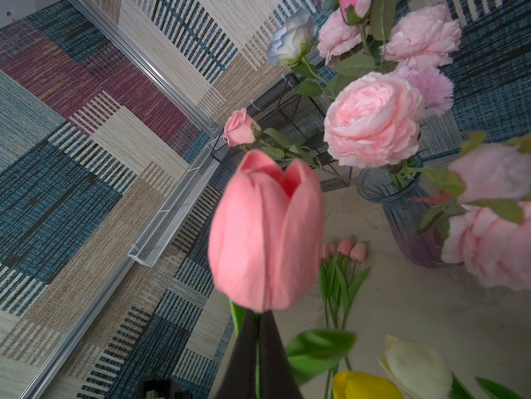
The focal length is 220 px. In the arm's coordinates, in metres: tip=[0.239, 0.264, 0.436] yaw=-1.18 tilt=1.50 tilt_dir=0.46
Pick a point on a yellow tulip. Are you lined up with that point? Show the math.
Yellow tulip: pixel (368, 385)
Going straight down, the gripper lands at: (259, 325)
Error right in the picture ≈ -0.007 m (measured parallel to the ground, though from here the point appears right of the landing spot)
Error up in the picture ≈ 0.014 m (measured parallel to the ground, though from here the point appears below the landing spot)
Picture right, in the arm's axes = (cos(yaw), sin(yaw)) = (cos(-1.18), sin(-1.18)) = (0.381, -0.925)
Picture up, in the arm's axes = (-sin(yaw), cos(yaw)) = (0.925, 0.381)
Move = error right * picture right + error up * picture up = -0.007 * (0.381, -0.925) + 0.014 * (0.925, 0.381) = (0.010, 0.012) m
Target = tip + move = (0.239, 0.264) + (0.010, 0.012) = (0.249, 0.276) m
Length of the move = sqrt(0.010^2 + 0.012^2) = 0.016 m
Lined up (within 0.02 m)? 0.016 < 0.02, so yes
